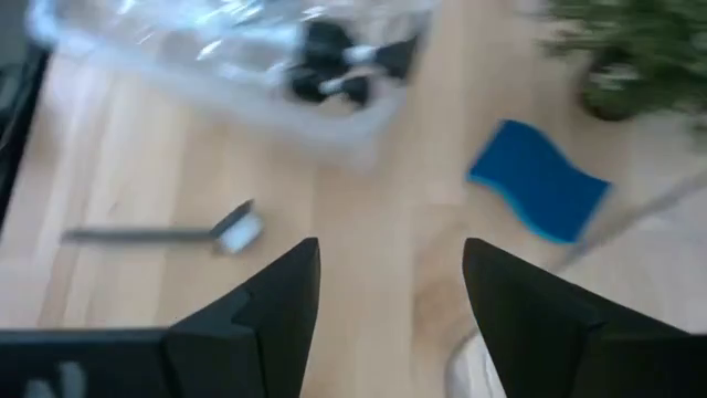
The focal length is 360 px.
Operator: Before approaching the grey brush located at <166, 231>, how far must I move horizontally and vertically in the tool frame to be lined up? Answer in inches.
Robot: 7.5in left; 3.8in down
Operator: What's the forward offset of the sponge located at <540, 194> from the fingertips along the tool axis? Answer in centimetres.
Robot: 19.8cm
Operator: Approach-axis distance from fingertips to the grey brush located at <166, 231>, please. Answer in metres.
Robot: 0.215m
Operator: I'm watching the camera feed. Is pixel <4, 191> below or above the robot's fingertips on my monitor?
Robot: Above
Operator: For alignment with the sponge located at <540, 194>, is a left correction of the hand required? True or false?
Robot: False
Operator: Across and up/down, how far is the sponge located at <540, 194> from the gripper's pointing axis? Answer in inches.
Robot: 6.1in right; 2.0in down
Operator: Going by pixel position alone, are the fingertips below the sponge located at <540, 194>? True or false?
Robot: True
